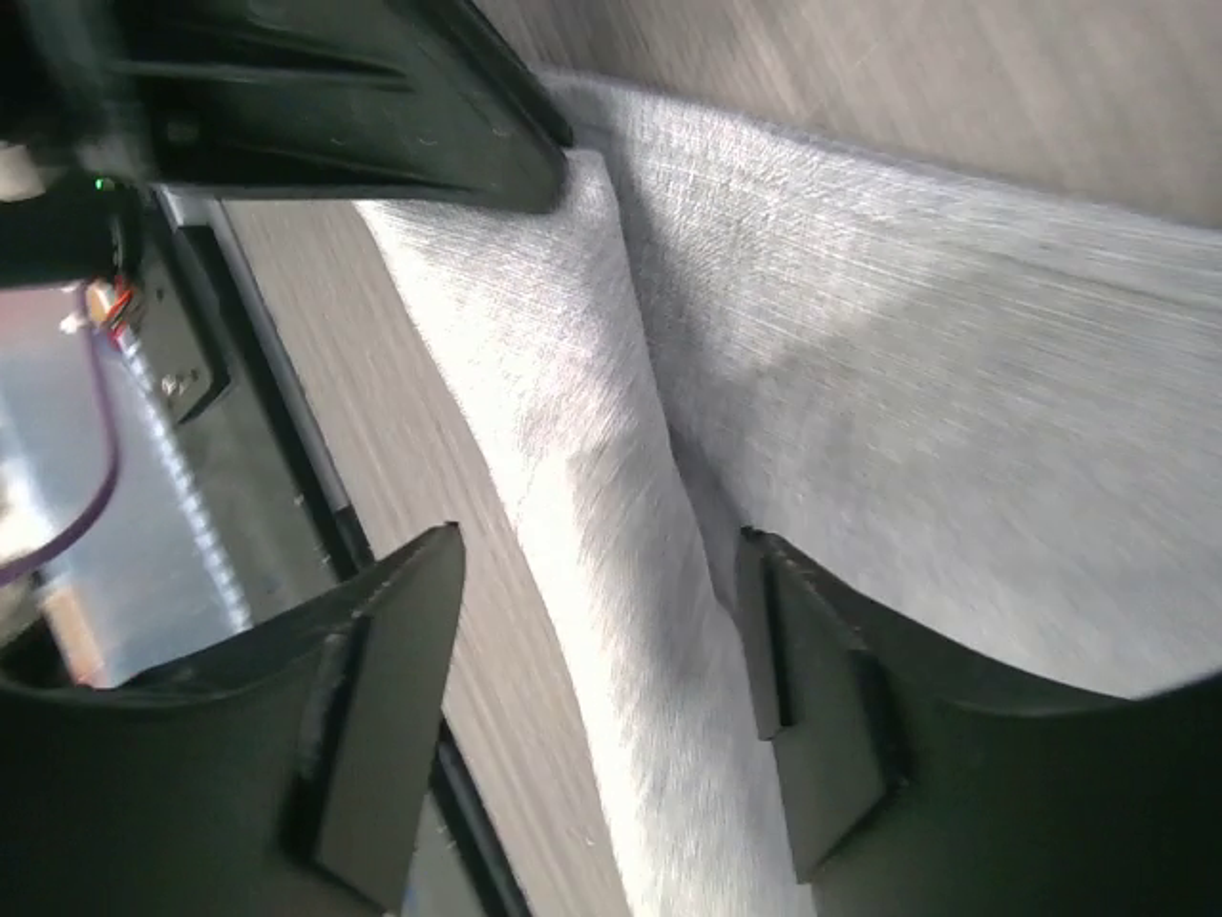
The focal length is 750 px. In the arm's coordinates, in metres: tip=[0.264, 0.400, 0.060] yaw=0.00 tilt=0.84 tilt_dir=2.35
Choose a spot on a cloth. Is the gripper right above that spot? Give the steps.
Cloth: at (936, 377)
Where the gripper would land: (633, 530)
Error right in the picture ≈ 0.049 m
Error up in the picture ≈ 0.035 m
Picture right, in the arm's axes = (cos(yaw), sin(yaw)) = (cos(0.00), sin(0.00)) = (1.000, 0.000)
Picture up, in the arm's axes = (-sin(yaw), cos(yaw)) = (0.000, 1.000)
Move = error right × picture right + error up × picture up = 0.049 × (1.000, 0.000) + 0.035 × (0.000, 1.000) = (0.049, 0.035) m
Goal = tip + move = (0.264, 0.400) + (0.049, 0.035) = (0.313, 0.435) m
Length of the move = √(0.049² + 0.035²) = 0.060 m
Lined up (within 0.02 m)? 0.060 ≥ 0.02, so no
